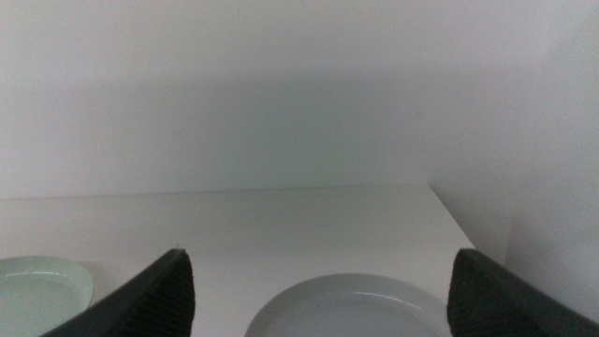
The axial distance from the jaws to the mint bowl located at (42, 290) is 25.9 cm.
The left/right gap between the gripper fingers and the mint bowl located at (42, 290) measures 26.7 cm to the left.
